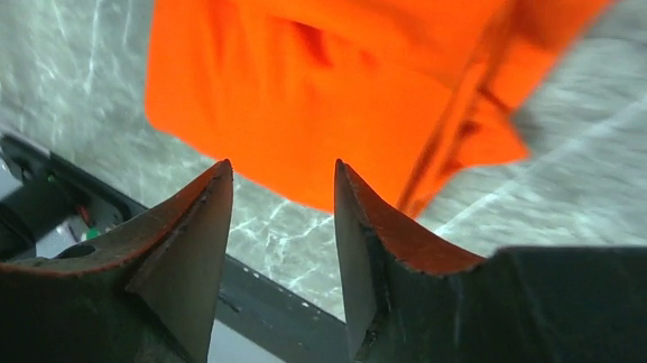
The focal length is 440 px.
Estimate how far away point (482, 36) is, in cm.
17.8
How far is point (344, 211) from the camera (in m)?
0.11
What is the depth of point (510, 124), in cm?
21.4
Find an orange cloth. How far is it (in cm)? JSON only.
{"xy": [373, 31], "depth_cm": 18.9}
